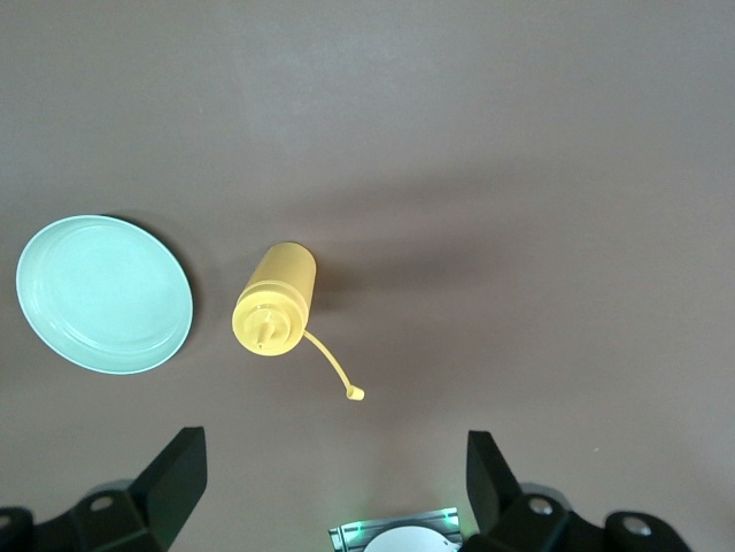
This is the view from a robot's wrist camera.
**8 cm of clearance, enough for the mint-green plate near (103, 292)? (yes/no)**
no

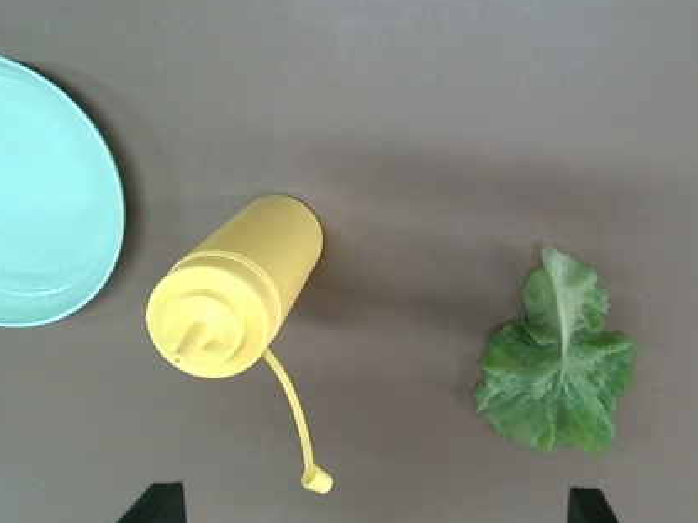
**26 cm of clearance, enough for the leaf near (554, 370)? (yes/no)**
yes

